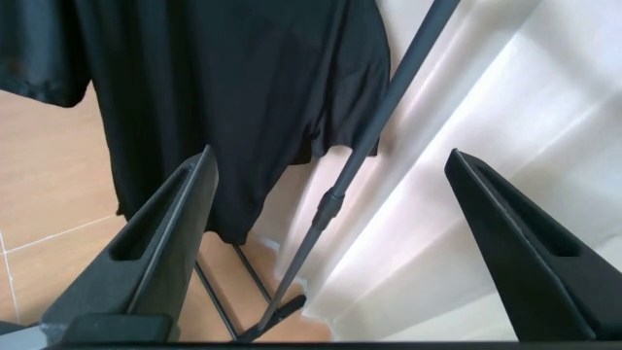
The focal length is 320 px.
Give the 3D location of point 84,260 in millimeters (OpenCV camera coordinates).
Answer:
(-756, 286, 1046)

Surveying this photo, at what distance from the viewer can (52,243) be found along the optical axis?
1046mm

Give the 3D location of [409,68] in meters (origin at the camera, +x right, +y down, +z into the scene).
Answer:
(0.078, -0.082, 0.238)

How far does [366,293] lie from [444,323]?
0.942 ft

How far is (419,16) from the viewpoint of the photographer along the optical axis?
424mm

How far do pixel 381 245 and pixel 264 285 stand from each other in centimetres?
61.8

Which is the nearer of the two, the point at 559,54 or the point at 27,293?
the point at 559,54

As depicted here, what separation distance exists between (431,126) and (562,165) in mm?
172

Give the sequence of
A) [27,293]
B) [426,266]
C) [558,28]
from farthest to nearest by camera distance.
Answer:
[27,293]
[426,266]
[558,28]

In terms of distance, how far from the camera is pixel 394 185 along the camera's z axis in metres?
0.59

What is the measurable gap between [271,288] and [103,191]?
2.479 ft

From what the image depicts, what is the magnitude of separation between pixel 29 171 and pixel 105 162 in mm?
247

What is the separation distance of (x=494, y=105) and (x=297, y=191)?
613 millimetres

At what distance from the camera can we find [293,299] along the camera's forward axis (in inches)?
46.12

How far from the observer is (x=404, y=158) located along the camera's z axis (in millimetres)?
549

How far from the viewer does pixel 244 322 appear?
42.30 inches

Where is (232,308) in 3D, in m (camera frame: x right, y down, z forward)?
(-0.262, 0.465, 1.090)

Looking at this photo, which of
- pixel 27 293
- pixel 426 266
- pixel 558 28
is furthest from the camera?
pixel 27 293

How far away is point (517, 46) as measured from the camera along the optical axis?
1.112ft

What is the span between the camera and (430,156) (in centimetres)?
49.7

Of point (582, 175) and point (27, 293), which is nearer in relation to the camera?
point (582, 175)

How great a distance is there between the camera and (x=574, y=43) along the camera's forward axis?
302mm

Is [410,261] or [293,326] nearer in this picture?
[410,261]
